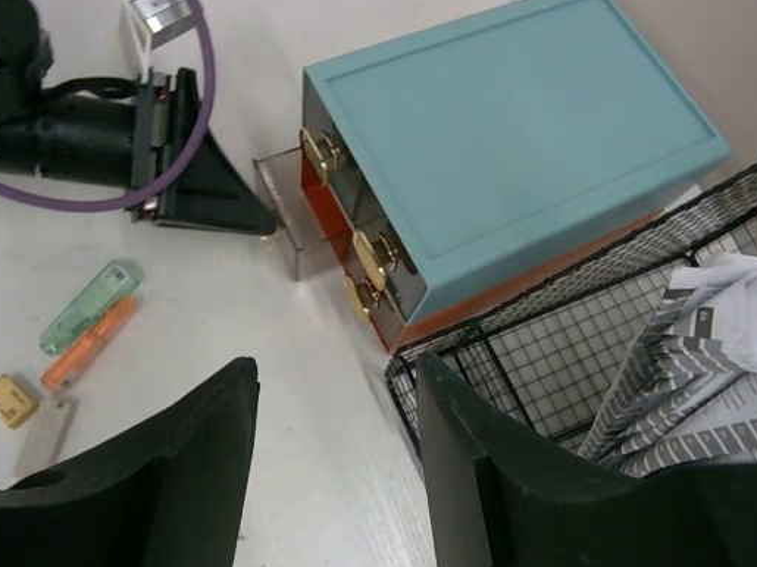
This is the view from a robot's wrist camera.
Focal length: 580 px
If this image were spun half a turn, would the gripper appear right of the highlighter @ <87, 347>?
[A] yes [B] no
B
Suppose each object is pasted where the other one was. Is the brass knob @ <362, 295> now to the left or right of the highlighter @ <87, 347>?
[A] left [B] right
A
